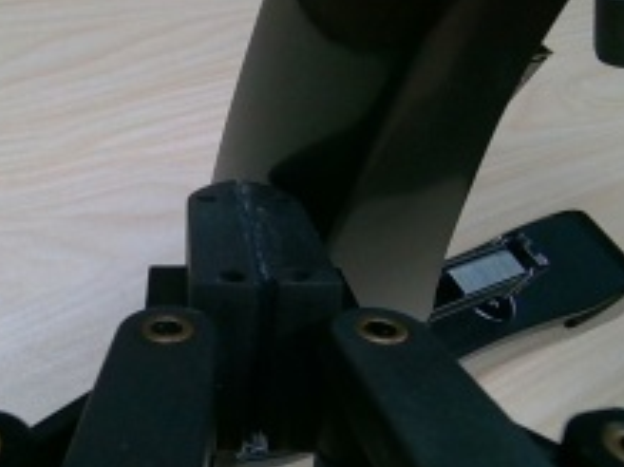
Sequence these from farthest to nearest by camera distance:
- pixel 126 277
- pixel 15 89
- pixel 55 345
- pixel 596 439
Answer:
pixel 15 89, pixel 126 277, pixel 55 345, pixel 596 439

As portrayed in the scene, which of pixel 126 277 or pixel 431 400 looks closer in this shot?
pixel 431 400

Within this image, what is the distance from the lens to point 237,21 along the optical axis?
36.3cm

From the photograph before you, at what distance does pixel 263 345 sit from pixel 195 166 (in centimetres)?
20.7

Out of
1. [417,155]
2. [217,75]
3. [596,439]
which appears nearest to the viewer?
[596,439]

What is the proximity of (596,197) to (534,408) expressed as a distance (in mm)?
156

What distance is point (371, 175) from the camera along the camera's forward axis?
3.96 inches

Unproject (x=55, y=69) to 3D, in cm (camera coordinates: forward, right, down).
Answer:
(28.6, -12.5, -8.1)

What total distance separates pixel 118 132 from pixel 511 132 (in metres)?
0.231

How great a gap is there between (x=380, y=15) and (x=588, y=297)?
0.245m

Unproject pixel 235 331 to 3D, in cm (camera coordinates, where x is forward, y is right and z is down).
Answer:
(8.2, -1.0, 1.3)

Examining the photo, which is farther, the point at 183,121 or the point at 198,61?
the point at 198,61

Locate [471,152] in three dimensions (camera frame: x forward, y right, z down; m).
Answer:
(0.105, 0.025, -0.013)

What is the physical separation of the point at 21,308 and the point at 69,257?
0.029 metres

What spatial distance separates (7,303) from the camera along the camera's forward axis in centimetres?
20.7

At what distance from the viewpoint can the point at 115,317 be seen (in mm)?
220

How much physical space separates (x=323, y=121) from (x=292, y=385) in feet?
0.141

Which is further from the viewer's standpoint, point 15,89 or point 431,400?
point 15,89

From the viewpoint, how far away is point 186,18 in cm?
34.7

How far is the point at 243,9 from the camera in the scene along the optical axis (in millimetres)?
372

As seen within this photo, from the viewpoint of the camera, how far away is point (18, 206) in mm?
233

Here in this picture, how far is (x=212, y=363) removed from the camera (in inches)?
2.69

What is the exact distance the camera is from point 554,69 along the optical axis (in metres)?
0.454
